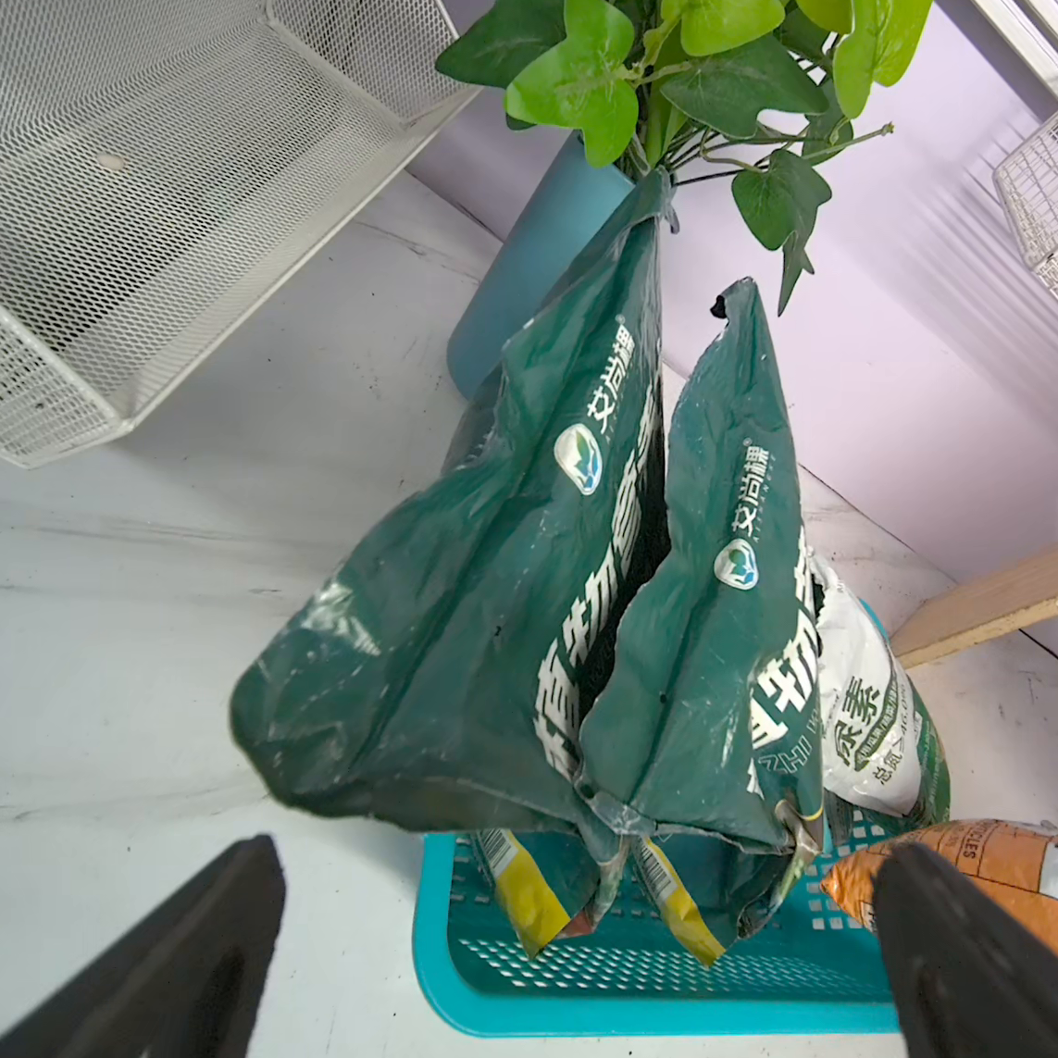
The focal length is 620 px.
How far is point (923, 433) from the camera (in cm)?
67.4
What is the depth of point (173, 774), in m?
0.304
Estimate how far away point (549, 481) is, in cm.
16.8
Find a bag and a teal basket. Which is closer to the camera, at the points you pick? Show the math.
Bag: at (699, 738), depth: about 20.6 cm
Teal basket: at (798, 981), depth: about 33.4 cm
Compare the depths: 20.6 < 33.4
Closer to the camera: bag
